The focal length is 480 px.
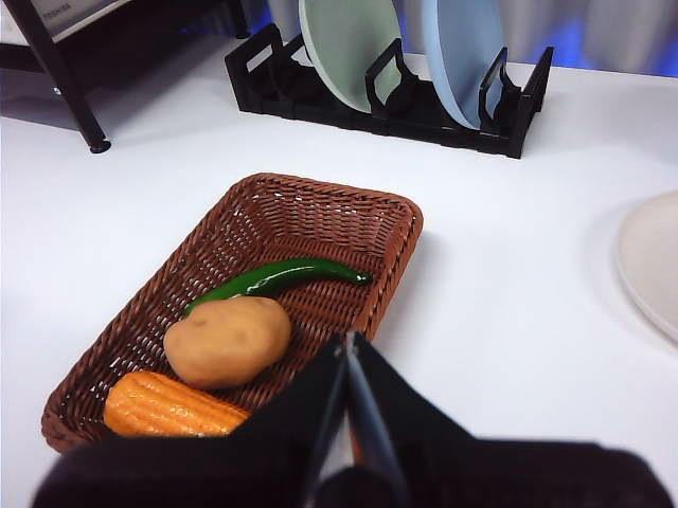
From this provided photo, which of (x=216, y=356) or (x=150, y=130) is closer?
(x=216, y=356)

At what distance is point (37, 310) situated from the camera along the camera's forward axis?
486 millimetres

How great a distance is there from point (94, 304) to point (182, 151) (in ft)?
0.896

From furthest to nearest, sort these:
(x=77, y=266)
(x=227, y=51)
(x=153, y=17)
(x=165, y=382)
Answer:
(x=227, y=51)
(x=153, y=17)
(x=77, y=266)
(x=165, y=382)

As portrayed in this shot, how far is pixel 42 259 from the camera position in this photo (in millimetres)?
542

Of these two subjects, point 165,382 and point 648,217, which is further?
point 648,217

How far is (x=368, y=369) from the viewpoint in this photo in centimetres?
10.4

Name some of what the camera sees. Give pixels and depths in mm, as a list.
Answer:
- ridged orange corn [171, 406]: 322 mm
- green cucumber [277, 279]: 425 mm
- tan potato [225, 339]: 346 mm

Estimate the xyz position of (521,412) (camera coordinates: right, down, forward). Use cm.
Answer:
(13.1, 12.0, 36.0)

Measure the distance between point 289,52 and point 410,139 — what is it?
0.770 ft

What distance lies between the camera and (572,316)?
16.26 inches

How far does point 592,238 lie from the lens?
0.476 m

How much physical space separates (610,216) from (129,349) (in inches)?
18.59

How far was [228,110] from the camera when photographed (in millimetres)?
746

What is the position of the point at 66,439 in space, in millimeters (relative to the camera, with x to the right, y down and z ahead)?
(-180, 120, 307)

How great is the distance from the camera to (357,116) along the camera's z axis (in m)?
0.653

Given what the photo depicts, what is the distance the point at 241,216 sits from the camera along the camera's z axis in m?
0.477

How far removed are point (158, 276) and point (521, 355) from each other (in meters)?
0.311
